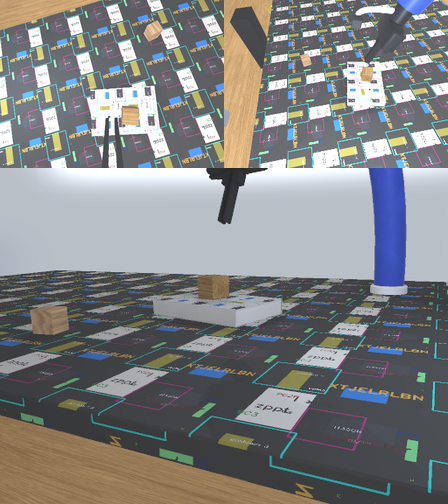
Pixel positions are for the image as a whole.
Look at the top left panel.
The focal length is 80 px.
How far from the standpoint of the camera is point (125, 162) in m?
0.281

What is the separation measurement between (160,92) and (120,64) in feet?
0.592

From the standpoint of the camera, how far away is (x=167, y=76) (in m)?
0.312

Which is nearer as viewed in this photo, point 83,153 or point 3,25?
point 83,153

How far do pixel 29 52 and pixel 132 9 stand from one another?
18.34 inches

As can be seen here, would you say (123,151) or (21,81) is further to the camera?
(21,81)

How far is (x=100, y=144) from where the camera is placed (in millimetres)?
291

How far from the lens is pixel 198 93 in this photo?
30.0 centimetres

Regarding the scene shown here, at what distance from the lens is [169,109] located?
29.7 centimetres

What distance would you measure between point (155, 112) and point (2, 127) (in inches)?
21.73

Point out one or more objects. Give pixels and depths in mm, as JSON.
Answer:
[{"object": "book", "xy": [113, 109], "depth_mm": 274}, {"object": "cube", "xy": [153, 30], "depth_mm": 293}, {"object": "block", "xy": [130, 115], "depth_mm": 227}]

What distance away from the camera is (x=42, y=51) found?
344 mm

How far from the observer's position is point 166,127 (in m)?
0.290

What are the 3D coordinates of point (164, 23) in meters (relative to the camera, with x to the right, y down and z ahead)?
(0.212, -0.244, 0.339)

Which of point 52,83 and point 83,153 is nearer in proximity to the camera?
point 83,153

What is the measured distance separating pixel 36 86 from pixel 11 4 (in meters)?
2.272

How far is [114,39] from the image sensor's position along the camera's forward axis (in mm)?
339

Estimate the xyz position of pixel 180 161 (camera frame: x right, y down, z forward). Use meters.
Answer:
(0.227, 0.254, 0.276)
